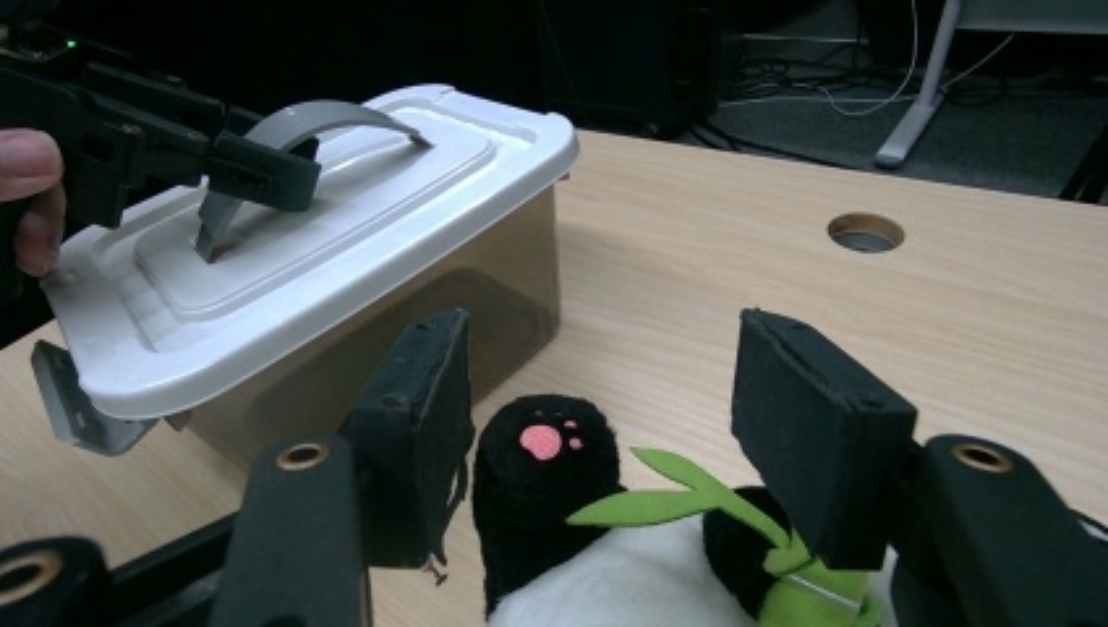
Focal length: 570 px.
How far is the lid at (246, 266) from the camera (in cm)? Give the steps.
True size ≈ 23.6 cm
Endpoints: (72, 349), (561, 118)
Apparent size = √((561 − 72)² + (349 − 118)²) = 541 px
Depth = focal length × true size ÷ apparent size = 570 × 23.6 ÷ 541 = 24.9 cm
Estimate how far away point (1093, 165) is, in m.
0.824
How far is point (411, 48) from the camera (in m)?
1.600
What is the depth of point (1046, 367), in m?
0.300
